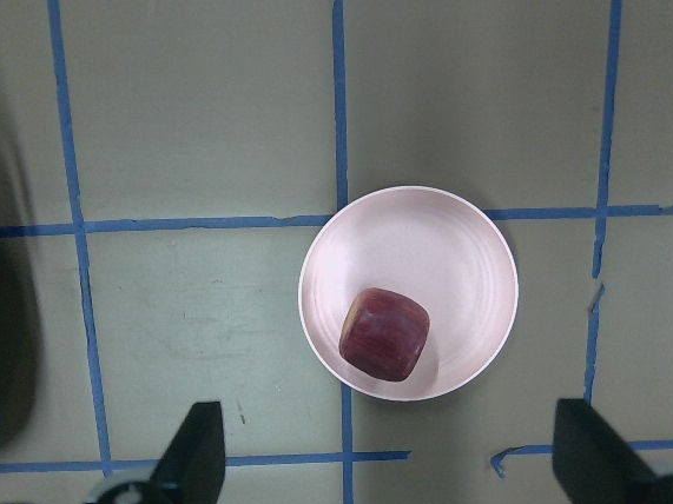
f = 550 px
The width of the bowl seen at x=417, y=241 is 7.7 in.
